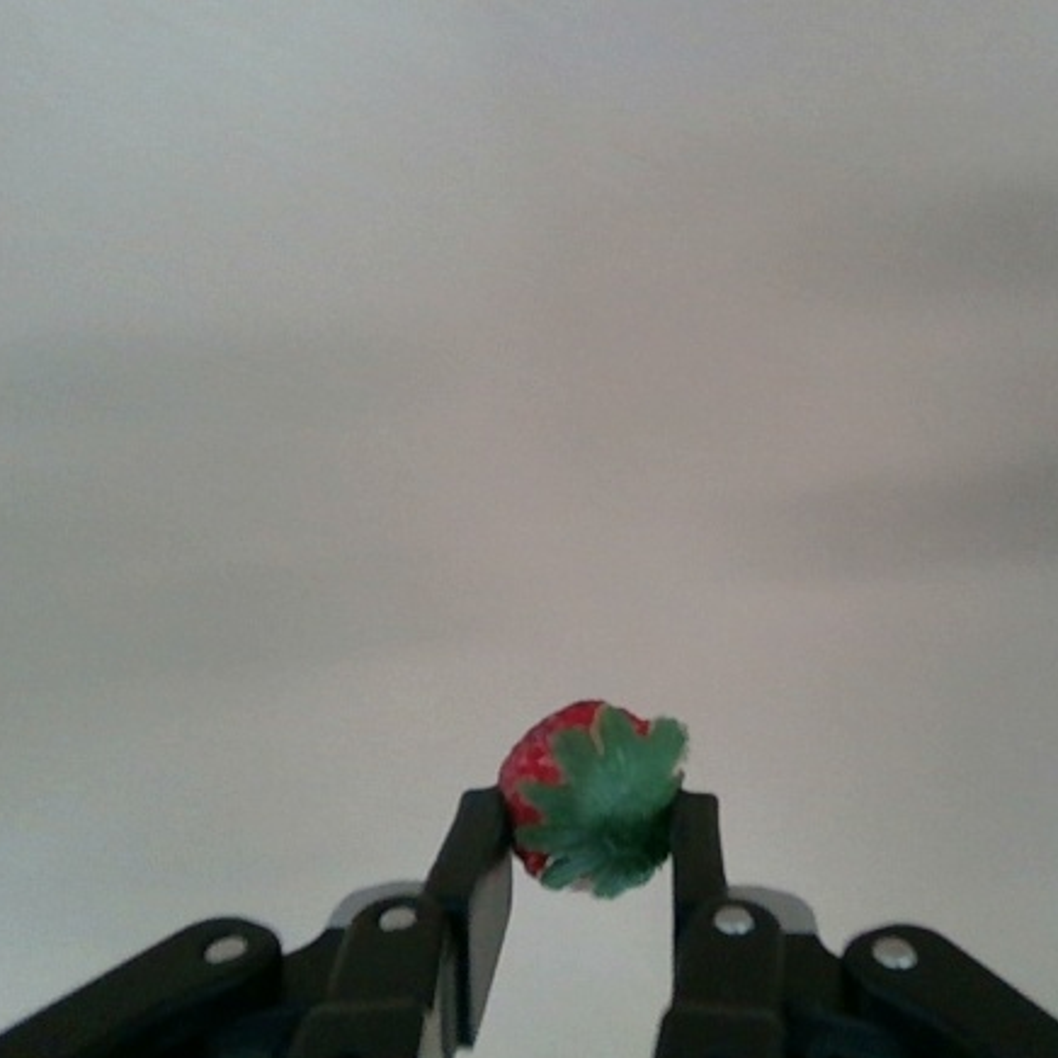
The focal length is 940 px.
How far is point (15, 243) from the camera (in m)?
0.303
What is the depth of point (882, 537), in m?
0.335
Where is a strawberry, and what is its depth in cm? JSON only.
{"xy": [593, 775], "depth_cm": 15.0}
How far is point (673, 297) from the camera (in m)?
0.302
